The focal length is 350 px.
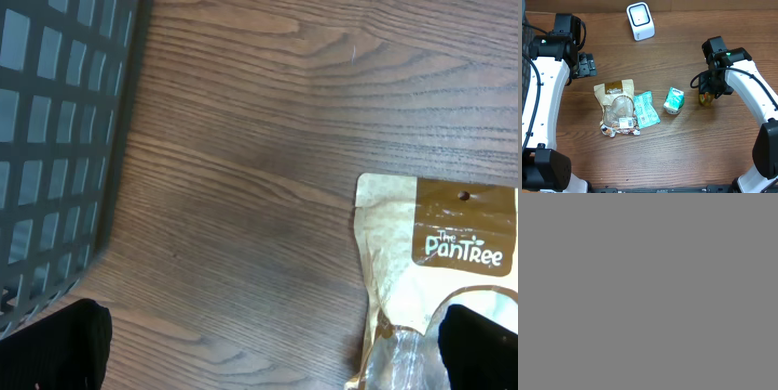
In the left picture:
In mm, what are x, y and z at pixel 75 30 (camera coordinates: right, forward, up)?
(-106, 205, 95)

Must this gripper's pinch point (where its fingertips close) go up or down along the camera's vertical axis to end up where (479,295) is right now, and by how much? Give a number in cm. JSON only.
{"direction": "down", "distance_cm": 3.8}

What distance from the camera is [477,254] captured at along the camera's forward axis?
9.51 inches

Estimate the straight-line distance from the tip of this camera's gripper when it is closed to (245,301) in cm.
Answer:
22.5

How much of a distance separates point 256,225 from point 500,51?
0.744ft

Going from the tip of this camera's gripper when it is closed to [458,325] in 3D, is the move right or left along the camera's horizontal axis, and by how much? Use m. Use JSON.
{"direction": "right", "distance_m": 0.047}

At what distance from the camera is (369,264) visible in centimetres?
26.4

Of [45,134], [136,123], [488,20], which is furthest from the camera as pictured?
[136,123]

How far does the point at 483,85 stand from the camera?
0.823 feet

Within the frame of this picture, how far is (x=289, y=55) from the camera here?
0.28m

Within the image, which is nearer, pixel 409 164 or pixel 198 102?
pixel 409 164

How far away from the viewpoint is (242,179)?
0.30 meters

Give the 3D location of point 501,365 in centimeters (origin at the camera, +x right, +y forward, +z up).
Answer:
(5.0, 7.0, -3.5)

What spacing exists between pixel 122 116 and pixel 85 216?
0.299 ft

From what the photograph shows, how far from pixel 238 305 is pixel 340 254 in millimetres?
103

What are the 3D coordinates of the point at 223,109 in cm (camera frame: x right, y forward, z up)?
(-2.9, 29.7, 7.2)

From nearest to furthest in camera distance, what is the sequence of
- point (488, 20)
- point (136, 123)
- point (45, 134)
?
point (45, 134)
point (488, 20)
point (136, 123)

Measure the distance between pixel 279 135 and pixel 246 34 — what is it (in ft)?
0.28

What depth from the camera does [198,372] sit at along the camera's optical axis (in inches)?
13.04

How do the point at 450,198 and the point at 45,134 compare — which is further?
the point at 450,198

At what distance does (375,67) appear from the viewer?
0.27 m

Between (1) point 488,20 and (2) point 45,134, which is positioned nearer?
(2) point 45,134

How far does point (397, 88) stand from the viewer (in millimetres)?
264

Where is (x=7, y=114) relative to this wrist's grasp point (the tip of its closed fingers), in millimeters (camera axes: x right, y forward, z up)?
(-126, 80, 74)

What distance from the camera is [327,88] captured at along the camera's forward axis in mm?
276

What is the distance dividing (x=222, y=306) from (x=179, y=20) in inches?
9.88

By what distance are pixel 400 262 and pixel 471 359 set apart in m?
0.18
